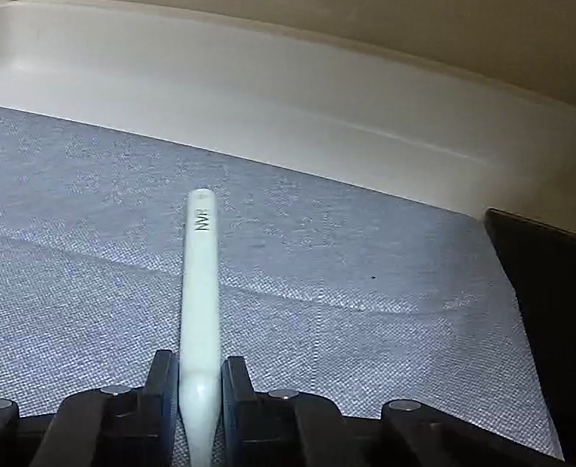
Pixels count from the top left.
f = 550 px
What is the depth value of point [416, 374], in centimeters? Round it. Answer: 16 cm.
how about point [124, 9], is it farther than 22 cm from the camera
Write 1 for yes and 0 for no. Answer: 1
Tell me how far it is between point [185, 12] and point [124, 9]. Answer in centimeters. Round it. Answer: 4 cm.
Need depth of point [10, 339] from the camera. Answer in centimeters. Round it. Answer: 14 cm.
